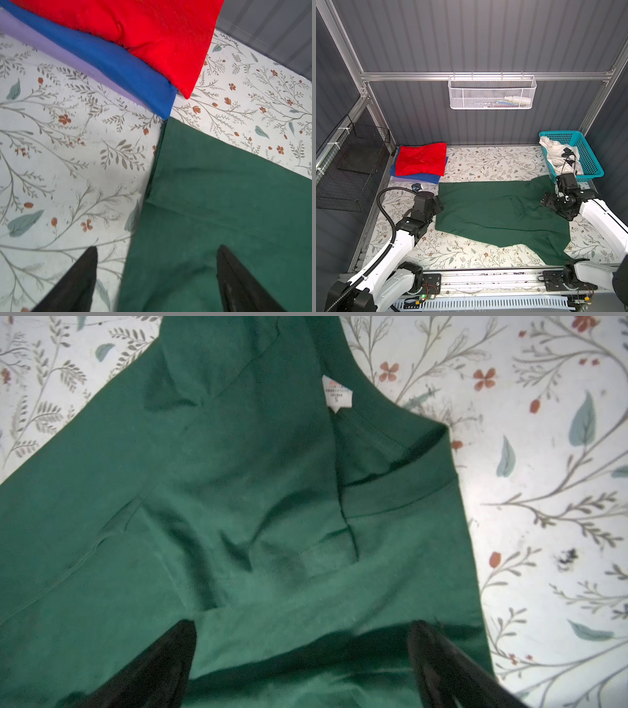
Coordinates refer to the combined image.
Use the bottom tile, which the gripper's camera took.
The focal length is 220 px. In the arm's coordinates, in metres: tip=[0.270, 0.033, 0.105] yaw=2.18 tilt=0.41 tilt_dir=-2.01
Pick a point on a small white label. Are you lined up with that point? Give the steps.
Small white label: pixel (338, 392)
Going straight down, the gripper lands at: (323, 561)
Offset right in the image: about 0.010 m
Offset up in the image: about 0.120 m
Image right, in the arm's axes = (cos(yaw), sin(yaw)) = (cos(2.18), sin(2.18)) = (-0.572, 0.820)
Image up, in the arm's axes = (-sin(yaw), cos(yaw)) = (-0.820, -0.572)
Move = offset right * image right + offset up * image up = 0.010 * (-0.572, 0.820) + 0.120 * (-0.820, -0.572) = (-0.104, -0.060) m
New position = tip + move = (0.270, 0.033) + (-0.104, -0.060) = (0.166, -0.027) m
Length of the move = sqrt((-0.104)^2 + (-0.060)^2) = 0.120 m
Lined up (within 0.02 m)? 0.120 >= 0.02, so no
